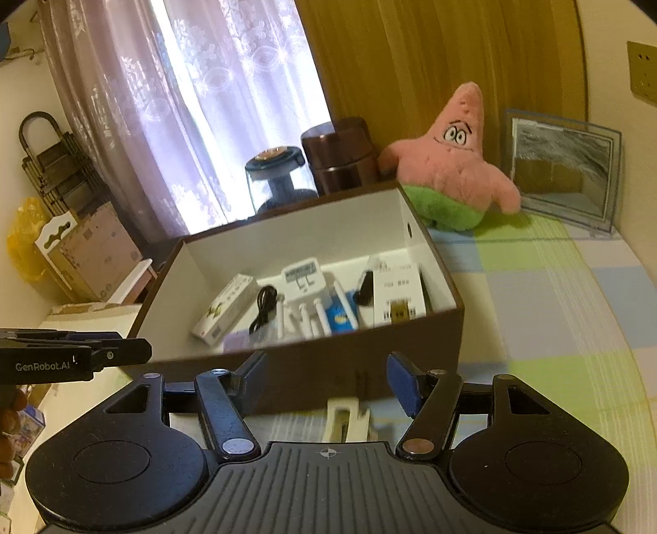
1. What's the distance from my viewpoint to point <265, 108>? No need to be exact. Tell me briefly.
Close to 127 cm.
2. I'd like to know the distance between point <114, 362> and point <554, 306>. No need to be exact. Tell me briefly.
roughly 45 cm
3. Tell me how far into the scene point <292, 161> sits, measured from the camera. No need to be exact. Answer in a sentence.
I'd say 48 cm.
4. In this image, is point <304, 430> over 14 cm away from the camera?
Yes.
